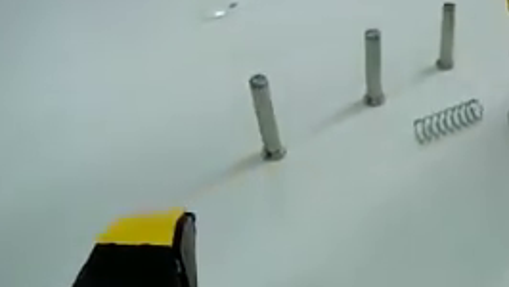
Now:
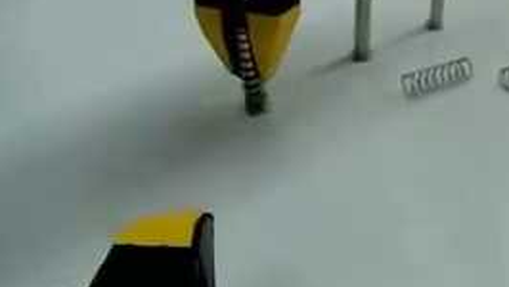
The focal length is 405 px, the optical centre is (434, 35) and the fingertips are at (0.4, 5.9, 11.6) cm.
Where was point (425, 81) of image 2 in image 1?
[436, 125]
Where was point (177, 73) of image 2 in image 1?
[195, 117]
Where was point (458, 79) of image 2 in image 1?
[469, 121]
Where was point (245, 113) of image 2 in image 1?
[262, 158]
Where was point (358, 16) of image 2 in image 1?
[369, 62]
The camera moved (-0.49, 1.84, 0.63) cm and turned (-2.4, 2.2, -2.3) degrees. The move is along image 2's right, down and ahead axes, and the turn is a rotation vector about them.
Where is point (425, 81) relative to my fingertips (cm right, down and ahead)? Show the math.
Match in image 1: (436, 125)
Lens distortion: small
With the camera's turn undone = (436, 125) rotated by (2.4, -2.2, 2.3) degrees = (417, 107)
Shift in y = 107 − 81 = 26 px
Pixels from centre = 107 − 35 = 72 px
Depth = (focal length × move down − pixels from centre × move ahead) / shift = (405 × 1.84 − 72 × 0.63) / 26 = (745.2 − 45.36) / 26 = 699.84 / 26 = 26.9 cm
Right of the camera = (x − centre x) × depth / focal length = (425 − 434) × 26.9 / 405 = -0.6 cm
Down from the camera = (y − centre y) × depth / focal length = (81 − 35) × 26.9 / 405 = 3.1 cm
Offset = (right, down, depth) − fingertips = (-0.6, 3.1, 26.9) − (0.4, 5.9, 11.6) = (-1.0, -2.8, 15.3) cm
Would the fingertips close on that exact spot? no
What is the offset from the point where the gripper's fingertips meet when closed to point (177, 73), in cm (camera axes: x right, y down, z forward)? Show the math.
Match in image 1: (195, 117)
Lens distortion: too large to triangulate
Estimated depth ≈ 24.8 cm
Right of the camera ≈ -18.5 cm
Down from the camera ≈ 2.8 cm
Offset = (right, down, depth) − fingertips = (-18.5, 2.8, 24.8) − (0.4, 5.9, 11.6) = (-18.9, -3.1, 13.2) cm
Would the fingertips close on that exact spot? no
